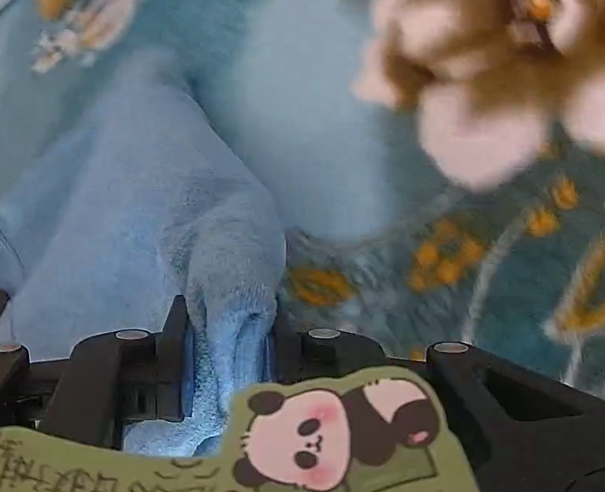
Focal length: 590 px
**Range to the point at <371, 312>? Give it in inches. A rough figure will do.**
The point at <371, 312> has a depth from the camera of 8 in.

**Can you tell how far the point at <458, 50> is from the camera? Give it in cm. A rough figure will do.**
The range from the camera to the point at <458, 50> is 22 cm.

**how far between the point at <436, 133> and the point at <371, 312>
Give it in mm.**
The Euclidean distance from the point at <436, 133> to the point at <371, 312> measures 70 mm.

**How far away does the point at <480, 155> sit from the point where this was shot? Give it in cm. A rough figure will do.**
The point at <480, 155> is at a depth of 20 cm.

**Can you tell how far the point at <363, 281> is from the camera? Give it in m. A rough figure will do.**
The point at <363, 281> appears at a camera distance of 0.21 m.

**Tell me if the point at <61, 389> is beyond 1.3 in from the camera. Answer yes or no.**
yes

